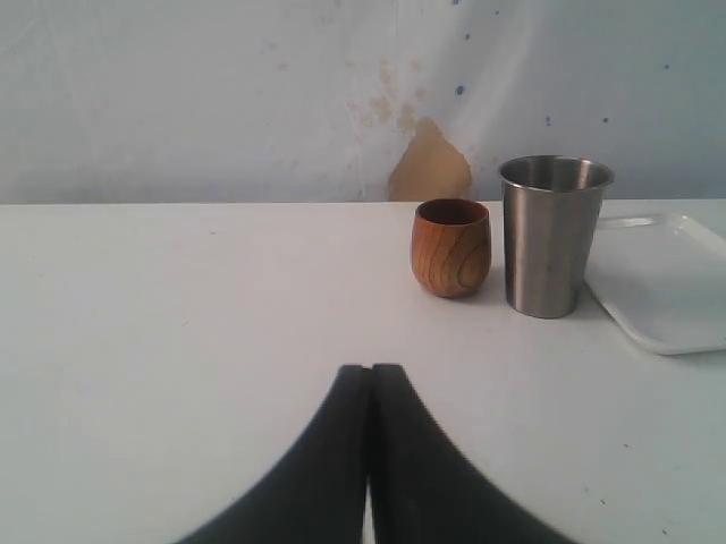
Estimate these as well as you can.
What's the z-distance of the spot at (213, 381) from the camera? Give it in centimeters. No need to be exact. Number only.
42
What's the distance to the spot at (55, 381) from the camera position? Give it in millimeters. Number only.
422
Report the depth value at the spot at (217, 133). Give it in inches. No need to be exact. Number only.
29
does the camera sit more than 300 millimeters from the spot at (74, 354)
Yes
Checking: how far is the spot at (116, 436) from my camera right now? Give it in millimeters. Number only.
368
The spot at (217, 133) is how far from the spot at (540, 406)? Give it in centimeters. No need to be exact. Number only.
53
